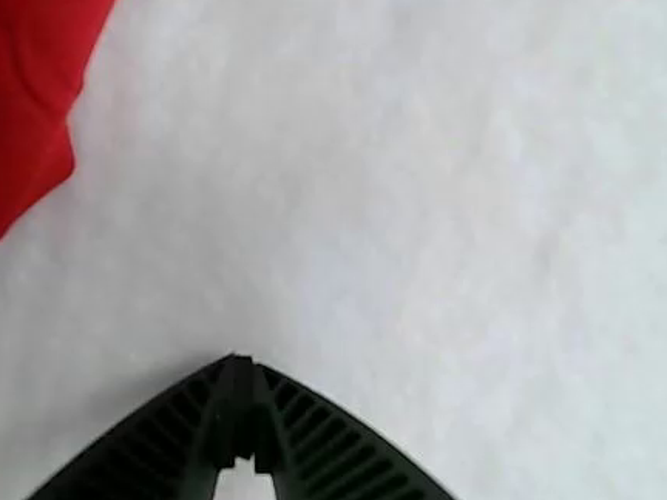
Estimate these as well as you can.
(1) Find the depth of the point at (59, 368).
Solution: About 12.5 cm.
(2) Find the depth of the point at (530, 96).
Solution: About 12.2 cm.
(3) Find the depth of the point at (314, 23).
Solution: About 11.8 cm.
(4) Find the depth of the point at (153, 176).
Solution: About 12.0 cm.
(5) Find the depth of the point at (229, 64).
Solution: About 11.8 cm.
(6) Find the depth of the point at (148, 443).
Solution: About 9.9 cm.
